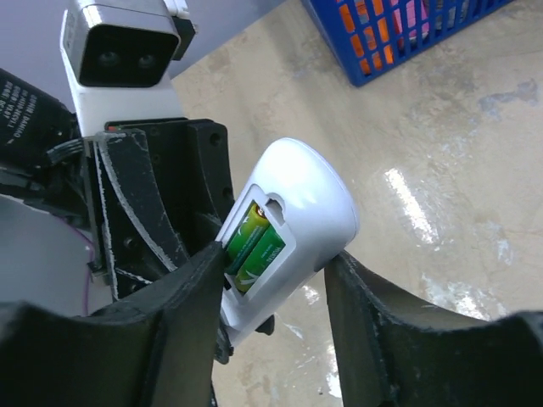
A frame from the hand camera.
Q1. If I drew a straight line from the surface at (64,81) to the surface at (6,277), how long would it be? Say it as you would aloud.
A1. Thirty-six centimetres

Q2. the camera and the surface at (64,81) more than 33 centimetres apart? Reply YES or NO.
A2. YES

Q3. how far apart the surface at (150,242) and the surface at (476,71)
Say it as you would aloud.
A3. Forty centimetres

